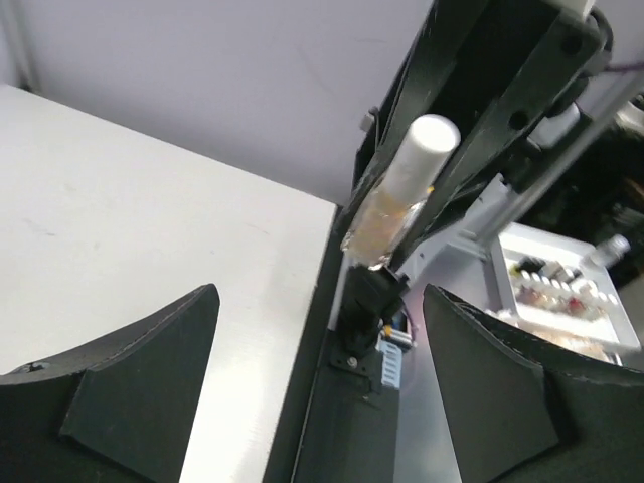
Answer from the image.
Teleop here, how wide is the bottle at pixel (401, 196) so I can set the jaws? Looks like 1.8 cm.
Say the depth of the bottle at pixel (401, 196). 14.5 cm, roughly.
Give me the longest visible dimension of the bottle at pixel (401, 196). It comes to about 6.8 cm.
